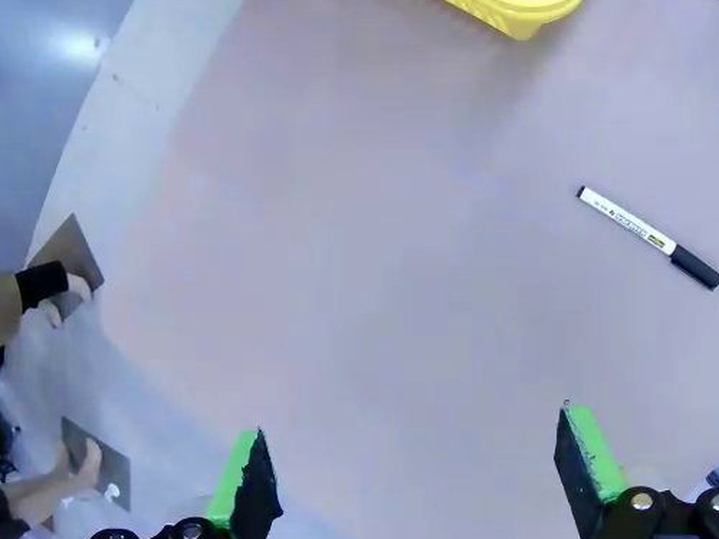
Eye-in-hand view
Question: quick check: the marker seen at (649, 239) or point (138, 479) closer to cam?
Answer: The marker seen at (649, 239) is in front.

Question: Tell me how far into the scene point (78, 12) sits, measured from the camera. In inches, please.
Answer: It's about 61.8 in away.

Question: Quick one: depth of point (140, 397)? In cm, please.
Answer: Approximately 167.0 cm.

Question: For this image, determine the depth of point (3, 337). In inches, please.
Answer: Point (3, 337) sits about 54.5 in away.

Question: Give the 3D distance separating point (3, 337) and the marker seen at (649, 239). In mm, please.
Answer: Looks like 1717 mm.

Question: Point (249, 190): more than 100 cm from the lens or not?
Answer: no

